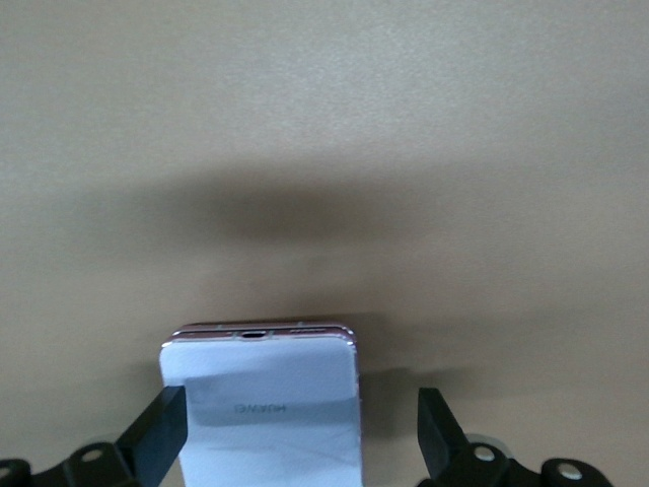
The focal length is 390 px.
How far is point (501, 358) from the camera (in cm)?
15.8
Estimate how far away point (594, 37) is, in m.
0.127
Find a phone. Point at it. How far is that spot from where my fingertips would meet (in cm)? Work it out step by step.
Where the fingertips would meet: pixel (303, 396), depth: about 16.4 cm
Phone: pixel (274, 403), depth: about 14.3 cm
Ahead = object depth - fingertip depth = 14.3 - 16.4 = -2.1 cm
Right of the fingertips: about -0.9 cm
Down from the fingertips: about -0.5 cm
Distance = sqrt(ahead^2 + right^2 + down^2) = sqrt((-2.1)^2 + (-0.9)^2 + (-0.5)^2) = 2.3 cm
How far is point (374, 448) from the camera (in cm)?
17.0
